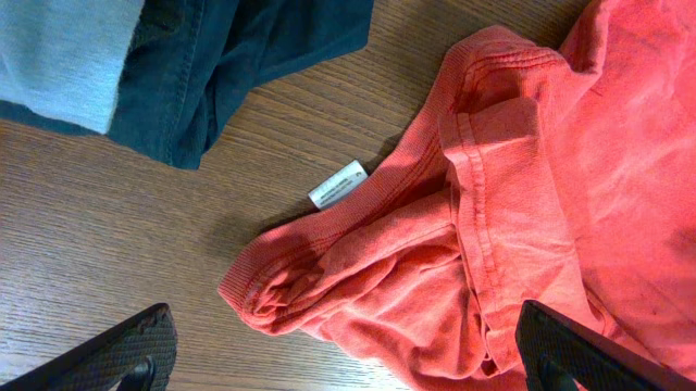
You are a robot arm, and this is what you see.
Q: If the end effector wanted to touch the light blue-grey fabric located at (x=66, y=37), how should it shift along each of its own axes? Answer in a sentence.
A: Go 7.9 centimetres to the left, 6.9 centimetres up and 3.7 centimetres forward.
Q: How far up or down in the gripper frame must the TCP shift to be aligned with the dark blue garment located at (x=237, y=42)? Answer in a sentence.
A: The TCP, moving up or down in the end effector's frame to center on the dark blue garment located at (x=237, y=42), needs to go 6.5 centimetres up.
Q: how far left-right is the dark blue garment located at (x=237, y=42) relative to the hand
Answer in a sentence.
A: My estimate is 4.6 centimetres to the left.
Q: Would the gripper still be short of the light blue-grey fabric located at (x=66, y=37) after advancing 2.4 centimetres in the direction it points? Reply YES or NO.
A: YES
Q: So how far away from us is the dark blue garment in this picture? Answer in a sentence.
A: I'd say 14.4 centimetres.
